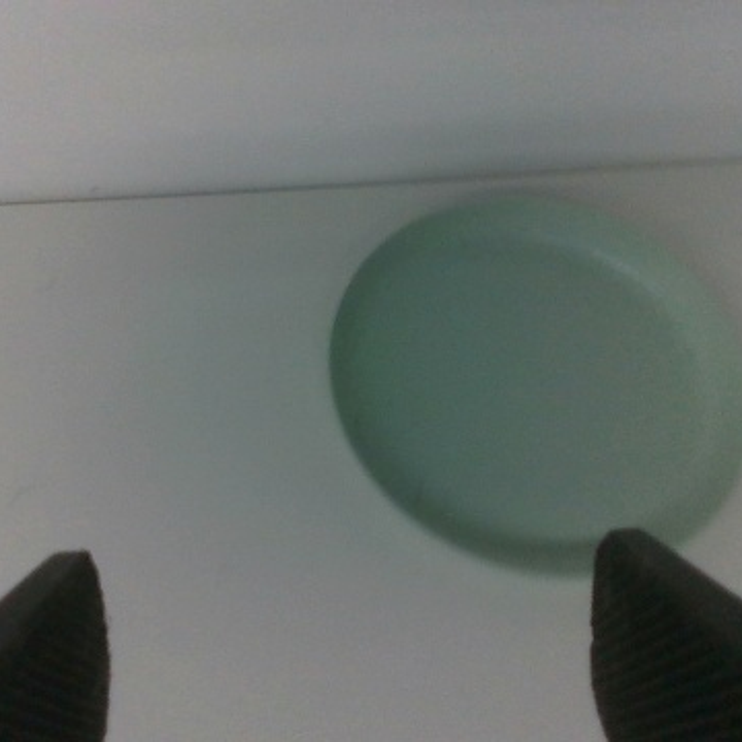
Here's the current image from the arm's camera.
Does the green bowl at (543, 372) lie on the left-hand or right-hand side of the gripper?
right
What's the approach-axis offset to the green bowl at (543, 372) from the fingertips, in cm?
31
